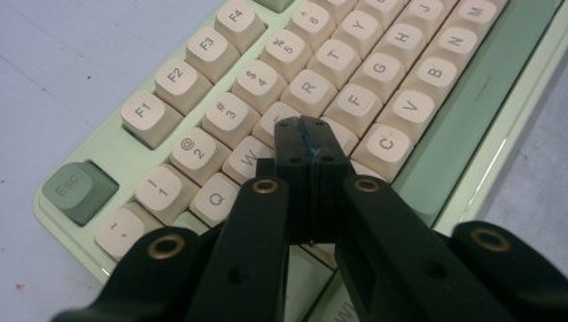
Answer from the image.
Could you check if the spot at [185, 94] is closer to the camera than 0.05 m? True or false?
false
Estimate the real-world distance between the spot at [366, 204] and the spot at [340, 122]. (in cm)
approx. 4.9 cm
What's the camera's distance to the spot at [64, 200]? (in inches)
approx. 4.0 in
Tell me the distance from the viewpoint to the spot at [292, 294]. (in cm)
approx. 9.0 cm
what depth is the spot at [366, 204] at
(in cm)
approx. 7.0 cm
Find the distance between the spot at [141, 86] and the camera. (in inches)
approx. 4.9 in
